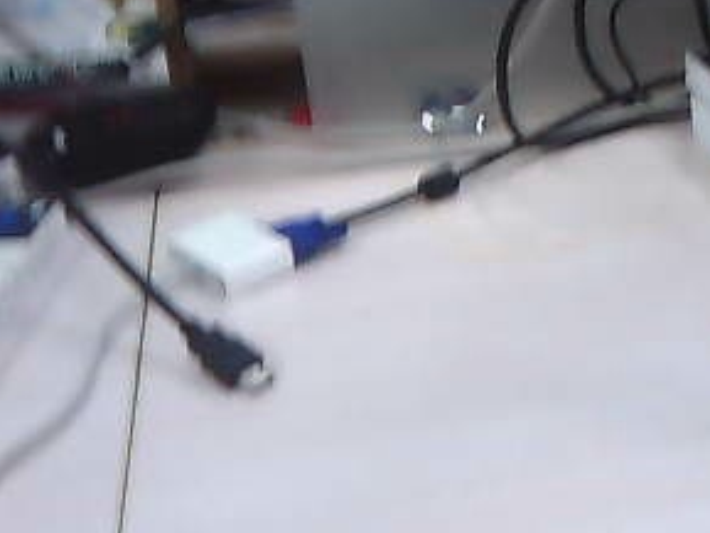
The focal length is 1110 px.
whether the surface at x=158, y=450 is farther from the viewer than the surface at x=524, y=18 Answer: no
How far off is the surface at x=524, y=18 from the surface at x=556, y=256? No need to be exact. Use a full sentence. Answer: The estimated distance from the surface at x=524, y=18 to the surface at x=556, y=256 is 20 cm.
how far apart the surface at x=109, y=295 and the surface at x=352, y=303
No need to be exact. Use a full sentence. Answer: Going straight from the surface at x=109, y=295 to the surface at x=352, y=303 covers 12 cm.
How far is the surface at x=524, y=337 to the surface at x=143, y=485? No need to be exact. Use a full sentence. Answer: A string stretched from the surface at x=524, y=337 to the surface at x=143, y=485 would measure 17 cm.
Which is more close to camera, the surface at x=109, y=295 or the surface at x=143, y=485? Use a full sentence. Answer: Between the surface at x=109, y=295 and the surface at x=143, y=485, the one that comes first in depth is the surface at x=143, y=485.
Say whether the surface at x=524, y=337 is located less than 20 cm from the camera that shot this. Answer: no
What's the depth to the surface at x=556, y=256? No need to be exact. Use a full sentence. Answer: From the viewpoint of this photo, the surface at x=556, y=256 is 54 cm away.
